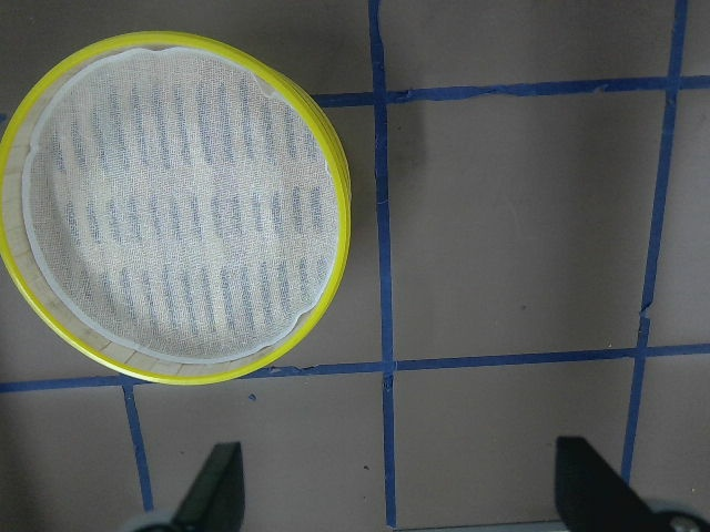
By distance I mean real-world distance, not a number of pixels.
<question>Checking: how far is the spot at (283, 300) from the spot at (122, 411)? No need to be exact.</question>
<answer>24 cm.</answer>
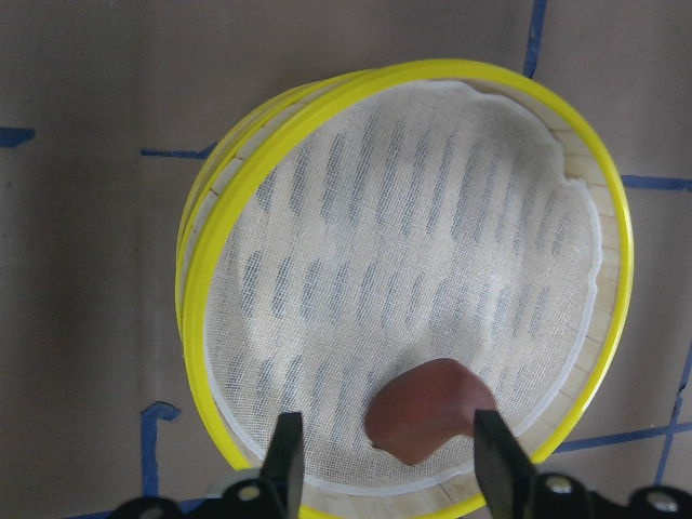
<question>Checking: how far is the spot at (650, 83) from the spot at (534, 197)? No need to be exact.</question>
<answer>20 cm.</answer>
